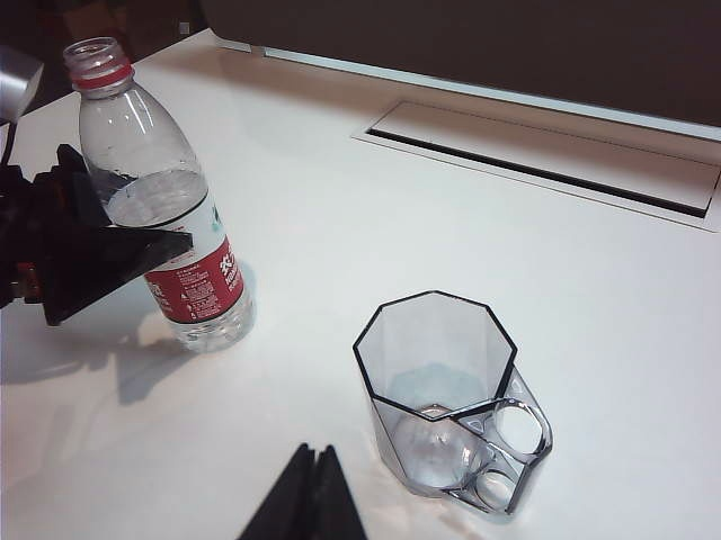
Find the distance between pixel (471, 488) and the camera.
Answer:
29.7 centimeters
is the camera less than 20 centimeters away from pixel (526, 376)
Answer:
no
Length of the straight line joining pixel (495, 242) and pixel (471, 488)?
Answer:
23.4 centimeters
